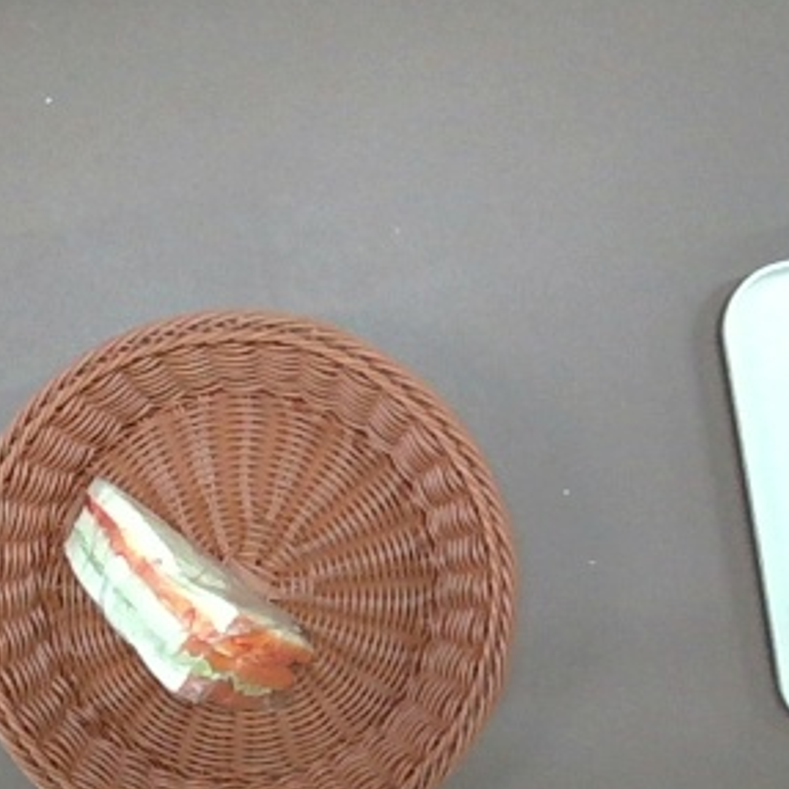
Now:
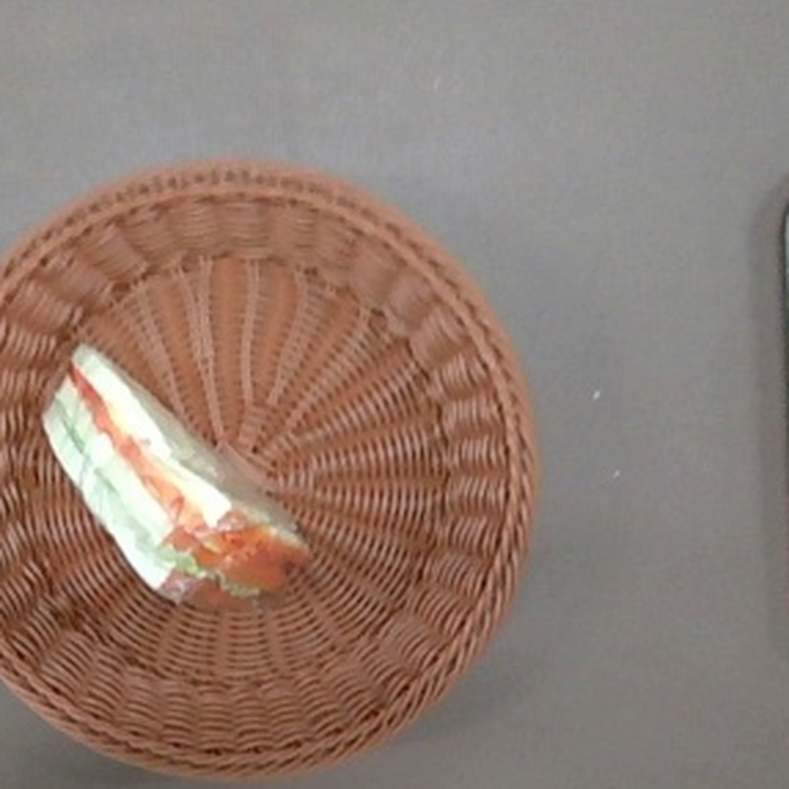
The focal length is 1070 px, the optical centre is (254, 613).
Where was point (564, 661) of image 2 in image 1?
[560, 738]
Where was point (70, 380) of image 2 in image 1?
[87, 511]
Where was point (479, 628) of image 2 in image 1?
[475, 711]
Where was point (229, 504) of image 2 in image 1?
[236, 612]
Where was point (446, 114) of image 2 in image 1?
[408, 256]
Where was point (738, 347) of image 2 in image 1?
[690, 441]
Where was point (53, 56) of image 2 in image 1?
[59, 231]
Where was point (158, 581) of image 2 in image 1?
[176, 685]
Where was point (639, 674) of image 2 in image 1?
[631, 747]
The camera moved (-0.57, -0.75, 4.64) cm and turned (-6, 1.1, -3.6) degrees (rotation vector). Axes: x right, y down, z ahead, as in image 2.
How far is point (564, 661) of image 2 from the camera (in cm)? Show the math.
Same point in image 1: (560, 738)
Lens distortion: small
With the camera's turn undone = (560, 738) rotated by (6, -1.1, 3.6) degrees = (531, 643)
Parallax in x = 531 - 564 = -33 px
Pixels from centre = 531 - 254 = 277 px
Depth = (focal length * move right - pixels from centre * move ahead) / parallax = (1070 * (-0.57) - 277 * 4.64) / (-33) = (-609.9 - 1285.28) / (-33) = -1895.18 / (-33) = 57.4 cm
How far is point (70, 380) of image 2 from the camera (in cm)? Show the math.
Same point in image 1: (87, 511)
Lens distortion: small
With the camera's turn undone = (87, 511) rotated by (6, -1.1, 3.6) degrees = (73, 385)
Parallax in y = 385 - 380 = 5 px, too small to triangulate
Depth ~ 52.8 cm
